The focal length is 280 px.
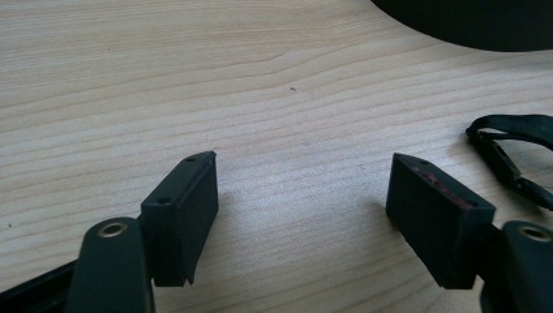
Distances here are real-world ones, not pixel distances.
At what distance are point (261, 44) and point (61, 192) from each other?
0.113 m

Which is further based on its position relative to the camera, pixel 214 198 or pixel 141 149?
pixel 141 149

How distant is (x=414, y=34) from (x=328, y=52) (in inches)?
2.05

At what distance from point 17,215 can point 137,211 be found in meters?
0.044

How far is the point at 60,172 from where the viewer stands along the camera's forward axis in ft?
0.368

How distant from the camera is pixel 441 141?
121 mm

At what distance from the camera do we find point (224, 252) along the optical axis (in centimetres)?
9.8

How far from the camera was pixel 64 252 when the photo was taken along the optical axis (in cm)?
9.7

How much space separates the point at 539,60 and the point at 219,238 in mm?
182

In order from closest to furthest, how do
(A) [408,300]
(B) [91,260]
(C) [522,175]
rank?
(B) [91,260], (A) [408,300], (C) [522,175]

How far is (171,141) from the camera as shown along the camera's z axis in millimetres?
120

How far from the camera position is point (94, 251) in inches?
2.18

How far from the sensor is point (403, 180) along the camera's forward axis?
83mm

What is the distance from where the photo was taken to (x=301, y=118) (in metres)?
0.127

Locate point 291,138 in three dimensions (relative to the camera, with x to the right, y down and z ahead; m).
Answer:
(0.007, -0.007, 0.121)

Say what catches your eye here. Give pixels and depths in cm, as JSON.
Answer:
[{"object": "strap", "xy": [528, 125], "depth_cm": 10.7}]

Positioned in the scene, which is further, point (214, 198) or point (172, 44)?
point (172, 44)

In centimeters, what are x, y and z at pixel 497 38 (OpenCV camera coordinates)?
(11.4, -6.0, 14.3)
